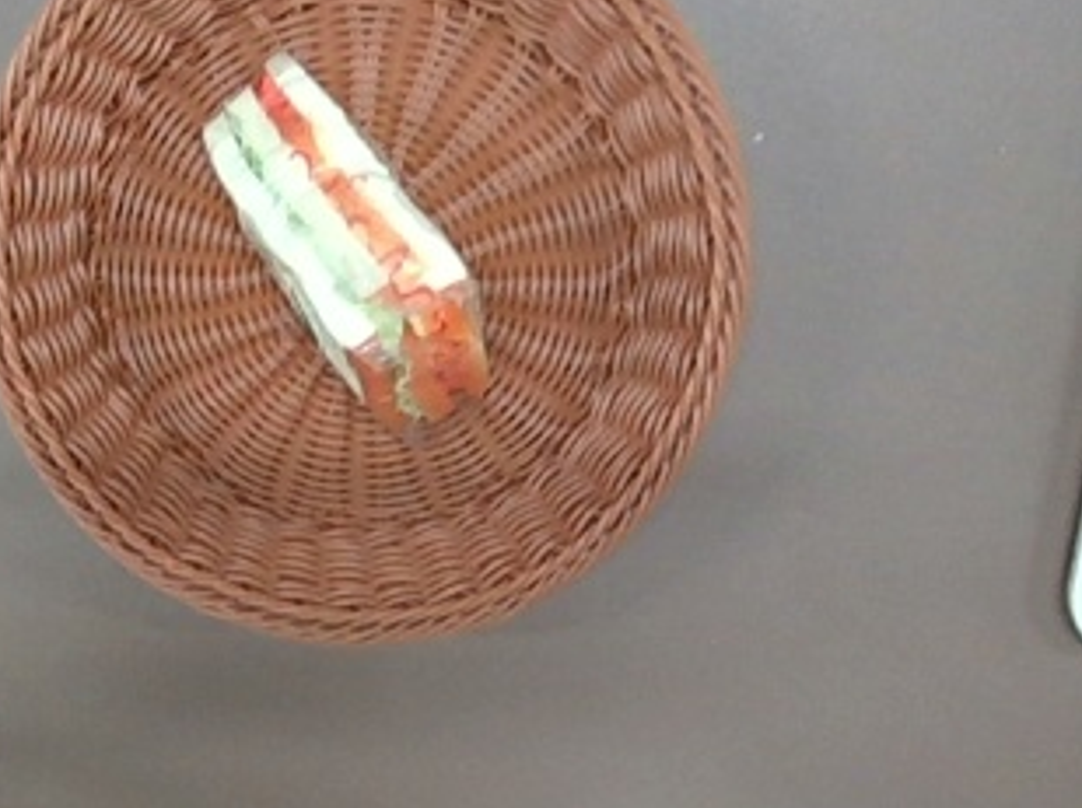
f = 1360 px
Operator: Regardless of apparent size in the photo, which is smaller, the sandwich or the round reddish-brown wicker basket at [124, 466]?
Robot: The sandwich
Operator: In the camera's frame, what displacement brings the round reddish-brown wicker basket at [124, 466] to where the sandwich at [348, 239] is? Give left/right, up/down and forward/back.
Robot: Right: 0.096 m / up: 0.071 m / back: 0.095 m
